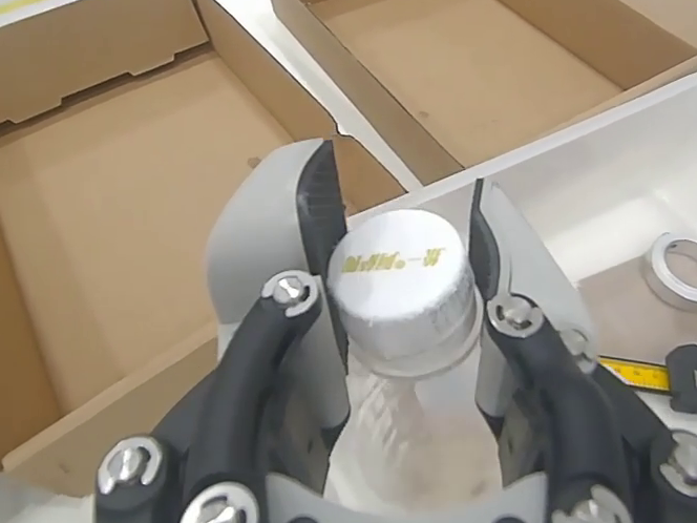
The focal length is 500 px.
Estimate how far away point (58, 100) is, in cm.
39.8
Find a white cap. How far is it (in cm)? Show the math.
Pixel: (399, 278)
Endpoints: (382, 214), (425, 375)
Apparent size = √((425 − 382)² + (375 − 214)²) = 167 px
Physical size ≈ 3.9 cm
Distance = focal length × physical size ÷ apparent size = 500 × 3.9 ÷ 167 = 11.7 cm
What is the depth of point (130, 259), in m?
0.32
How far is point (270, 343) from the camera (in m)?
0.09
